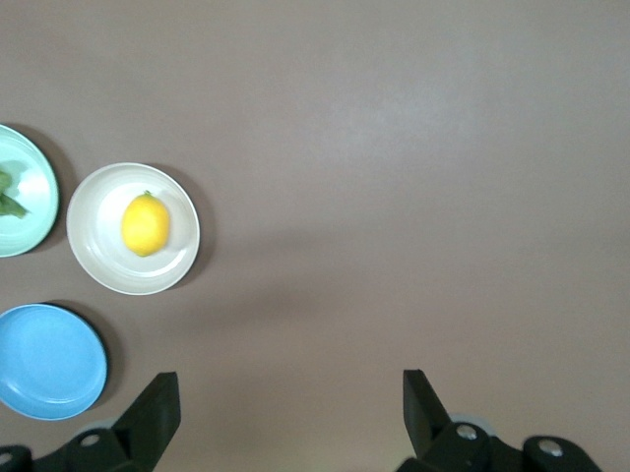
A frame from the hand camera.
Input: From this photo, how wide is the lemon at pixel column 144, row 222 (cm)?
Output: I'd say 7.5 cm.
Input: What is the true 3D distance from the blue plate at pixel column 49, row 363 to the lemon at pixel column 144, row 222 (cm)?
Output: Around 32.2 cm, point to point.
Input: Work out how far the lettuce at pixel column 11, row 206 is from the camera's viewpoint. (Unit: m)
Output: 0.569 m from the camera.
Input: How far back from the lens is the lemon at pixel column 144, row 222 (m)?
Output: It's about 0.518 m away.
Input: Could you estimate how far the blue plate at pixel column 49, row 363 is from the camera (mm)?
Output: Somewhere near 620 mm.
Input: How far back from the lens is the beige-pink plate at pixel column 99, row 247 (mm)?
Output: About 584 mm from the camera.
